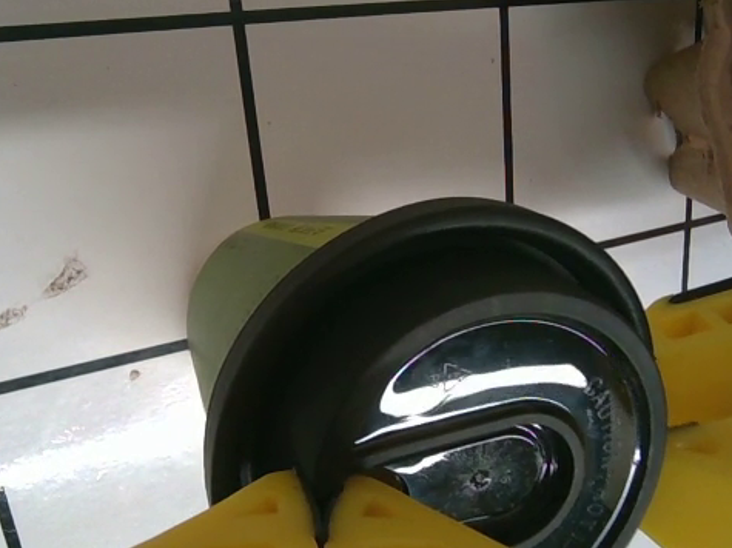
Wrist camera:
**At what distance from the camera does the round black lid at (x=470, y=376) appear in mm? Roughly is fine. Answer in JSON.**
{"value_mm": 96}

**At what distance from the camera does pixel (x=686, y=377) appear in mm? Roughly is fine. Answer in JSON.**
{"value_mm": 141}

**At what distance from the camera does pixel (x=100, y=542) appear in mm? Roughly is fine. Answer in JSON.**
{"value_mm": 200}

